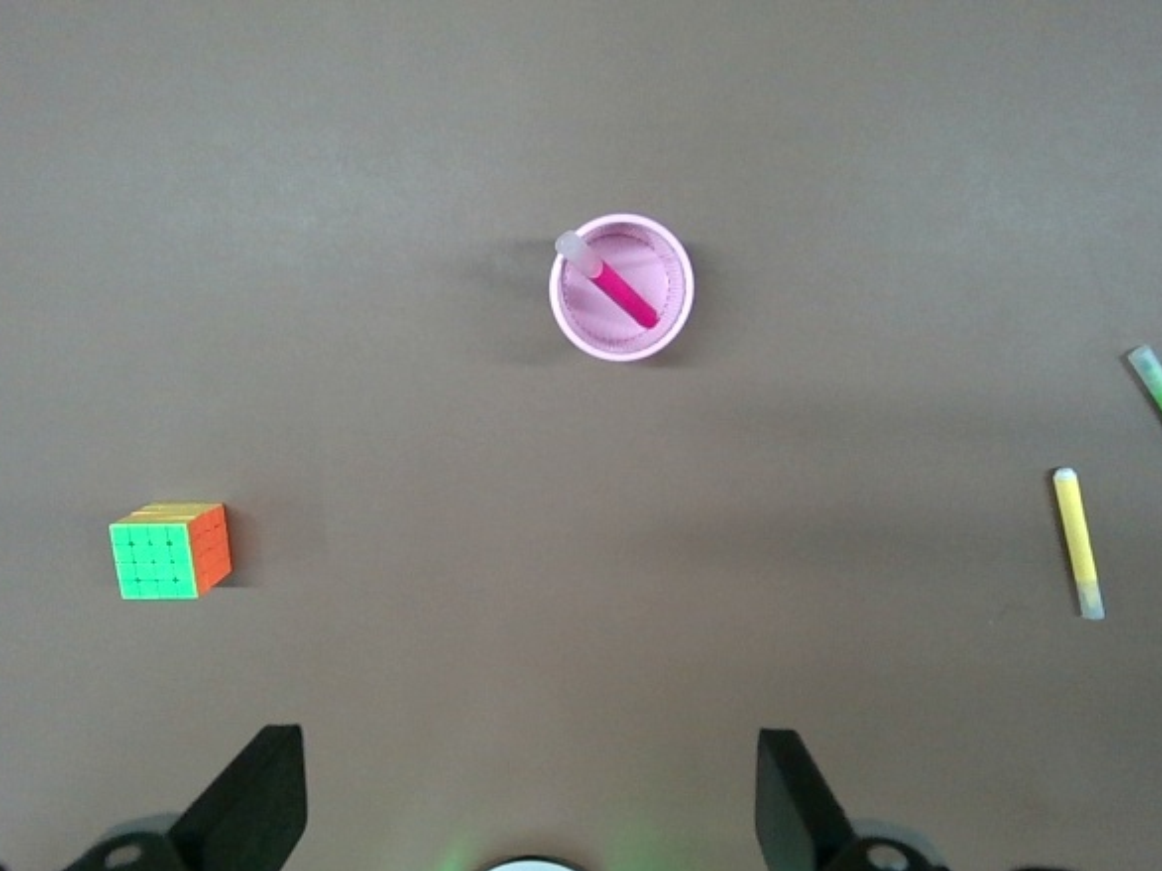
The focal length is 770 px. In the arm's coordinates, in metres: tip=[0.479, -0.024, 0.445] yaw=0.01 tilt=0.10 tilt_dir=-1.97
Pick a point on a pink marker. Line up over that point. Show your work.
Pink marker: at (570, 247)
Spot straight below the gripper: (587, 462)
Gap right in the picture ≈ -0.005 m
Gap up in the picture ≈ 0.149 m
Picture right, in the arm's axes = (cos(yaw), sin(yaw)) = (cos(0.01), sin(0.01)) = (1.000, 0.010)
Picture up, in the arm's axes = (-sin(yaw), cos(yaw)) = (-0.010, 1.000)
Move = gap right * picture right + gap up * picture up = -0.005 * (1.000, 0.010) + 0.149 * (-0.010, 1.000) = (-0.006, 0.149) m
Target = tip + move = (0.479, -0.024) + (-0.006, 0.149) = (0.473, 0.125) m
Length of the move = sqrt((-0.006)^2 + 0.149^2) = 0.149 m
Lined up before the move (within 0.02 m)? 0.149 >= 0.02, so no
